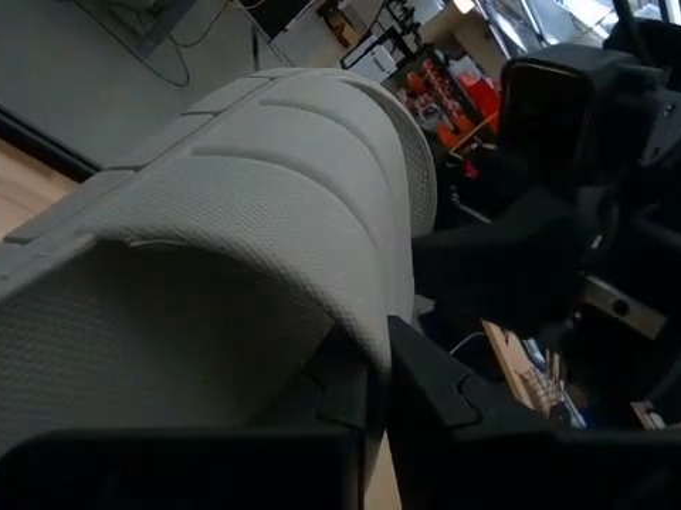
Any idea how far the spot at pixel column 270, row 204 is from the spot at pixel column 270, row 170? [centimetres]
1.2 cm.
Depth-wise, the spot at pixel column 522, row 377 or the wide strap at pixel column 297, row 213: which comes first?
The wide strap at pixel column 297, row 213.
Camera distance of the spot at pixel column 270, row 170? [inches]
3.7 in.
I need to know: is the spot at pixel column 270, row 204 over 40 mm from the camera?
Yes.
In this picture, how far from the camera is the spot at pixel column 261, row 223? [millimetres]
81 mm.
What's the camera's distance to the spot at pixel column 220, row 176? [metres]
0.090 m.
